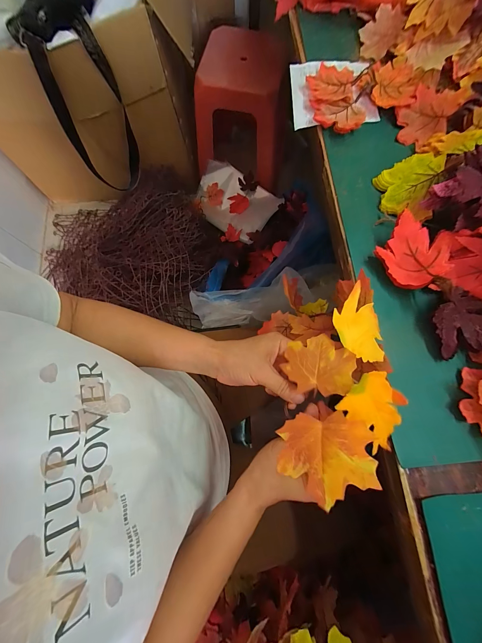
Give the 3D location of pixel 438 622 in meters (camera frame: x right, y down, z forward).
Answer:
(0.201, 0.306, 0.266)

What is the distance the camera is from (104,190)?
111.2 cm

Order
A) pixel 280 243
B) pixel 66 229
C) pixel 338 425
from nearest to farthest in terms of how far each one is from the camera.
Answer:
pixel 338 425, pixel 280 243, pixel 66 229

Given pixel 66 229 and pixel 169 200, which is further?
pixel 66 229

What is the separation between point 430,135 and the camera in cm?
41.4

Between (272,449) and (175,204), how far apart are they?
100.5 cm

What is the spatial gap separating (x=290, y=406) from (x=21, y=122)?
1170 mm

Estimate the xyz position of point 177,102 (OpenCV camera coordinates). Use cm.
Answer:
(-22.2, -76.9, 91.9)

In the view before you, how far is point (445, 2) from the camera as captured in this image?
400mm

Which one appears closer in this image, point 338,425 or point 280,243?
point 338,425

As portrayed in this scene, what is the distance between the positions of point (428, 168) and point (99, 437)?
20.10 inches

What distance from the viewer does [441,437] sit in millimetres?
311

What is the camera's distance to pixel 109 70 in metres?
0.69

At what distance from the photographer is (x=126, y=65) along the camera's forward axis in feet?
2.26

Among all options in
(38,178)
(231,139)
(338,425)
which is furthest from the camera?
(231,139)

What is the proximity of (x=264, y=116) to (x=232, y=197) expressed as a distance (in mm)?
288

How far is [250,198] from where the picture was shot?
1.08m

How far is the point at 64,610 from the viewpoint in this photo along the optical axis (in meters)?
0.16

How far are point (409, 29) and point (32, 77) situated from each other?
86.8 centimetres

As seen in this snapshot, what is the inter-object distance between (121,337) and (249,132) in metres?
1.34

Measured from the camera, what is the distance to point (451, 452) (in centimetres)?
30.2

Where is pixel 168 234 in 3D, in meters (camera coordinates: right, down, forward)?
(-0.279, -0.331, 1.000)

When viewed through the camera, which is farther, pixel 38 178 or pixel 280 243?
pixel 38 178
